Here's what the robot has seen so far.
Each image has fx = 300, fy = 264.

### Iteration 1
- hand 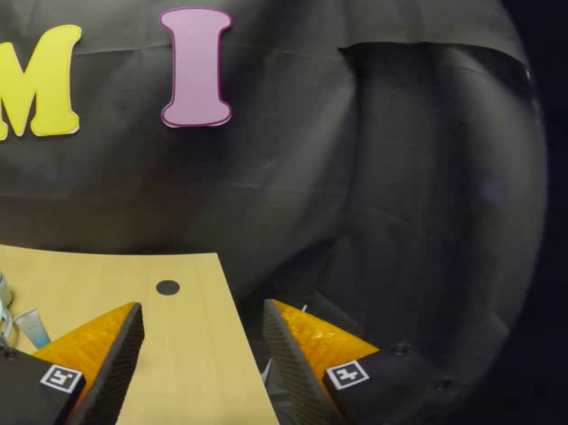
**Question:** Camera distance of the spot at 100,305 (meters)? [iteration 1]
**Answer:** approx. 0.489 m

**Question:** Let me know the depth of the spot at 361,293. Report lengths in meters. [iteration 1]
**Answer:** approx. 0.888 m


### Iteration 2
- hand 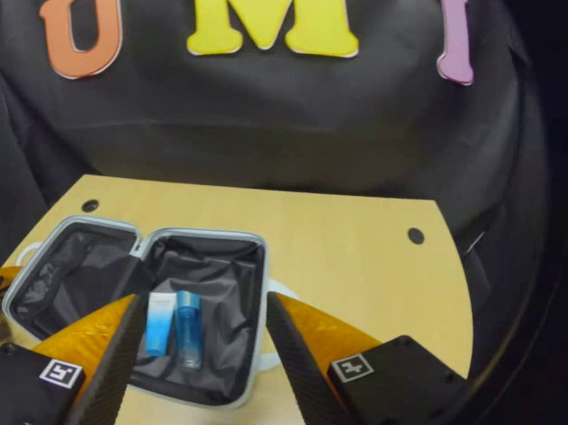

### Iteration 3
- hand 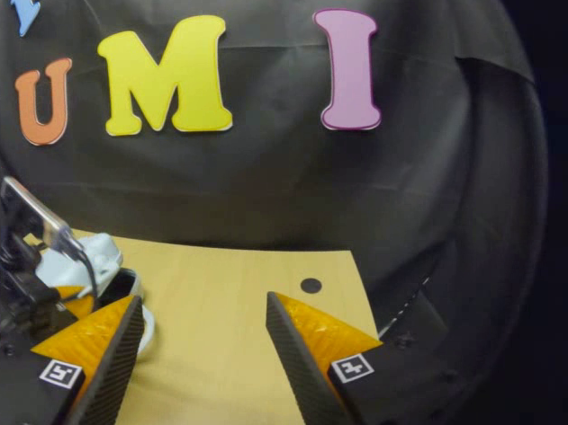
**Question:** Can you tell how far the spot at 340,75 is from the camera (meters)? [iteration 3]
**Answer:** approx. 0.582 m

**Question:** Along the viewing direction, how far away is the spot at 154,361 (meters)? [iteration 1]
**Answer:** approx. 0.393 m

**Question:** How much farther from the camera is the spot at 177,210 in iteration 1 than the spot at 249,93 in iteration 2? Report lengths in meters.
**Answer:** 0.137 m

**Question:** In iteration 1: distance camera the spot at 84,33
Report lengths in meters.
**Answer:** approx. 0.417 m

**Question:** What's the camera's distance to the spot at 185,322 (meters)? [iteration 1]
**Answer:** approx. 0.509 m

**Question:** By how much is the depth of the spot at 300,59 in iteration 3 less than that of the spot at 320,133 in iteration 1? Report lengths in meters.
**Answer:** 0.197 m

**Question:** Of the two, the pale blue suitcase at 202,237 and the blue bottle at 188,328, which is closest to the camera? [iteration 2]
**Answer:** the blue bottle

